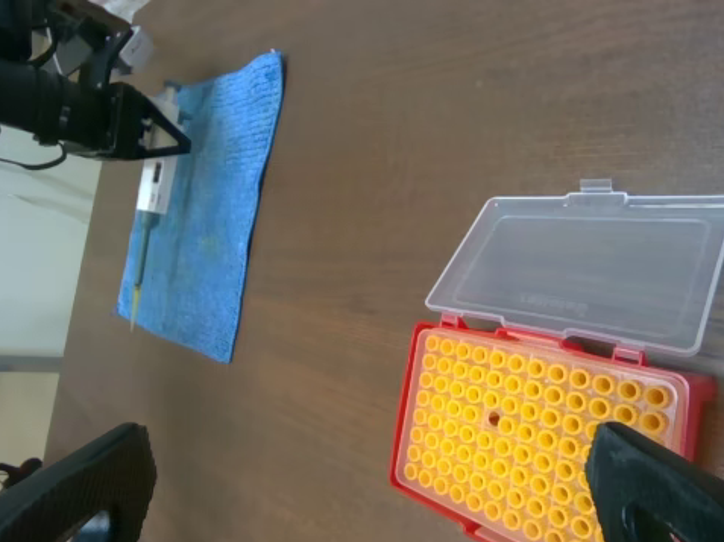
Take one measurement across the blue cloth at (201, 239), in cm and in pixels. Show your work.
Real span ~ 29.8 cm
Endpoints: (182, 343), (234, 73)
Span in the image = sqrt((234 - 182)**2 + (343 - 73)**2) = 275 px
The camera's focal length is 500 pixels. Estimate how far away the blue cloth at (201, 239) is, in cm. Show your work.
Distance from the camera = focal length * real span / span in the image = 500 * 29.8 / 275 = 54.2 cm
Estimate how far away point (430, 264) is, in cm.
32.5
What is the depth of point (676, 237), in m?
0.23
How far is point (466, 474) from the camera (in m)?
0.22
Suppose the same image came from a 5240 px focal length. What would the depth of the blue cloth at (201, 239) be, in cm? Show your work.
Distance from the camera = focal length * real span / span in the image = 5240 * 29.8 / 275 = 567.8 cm
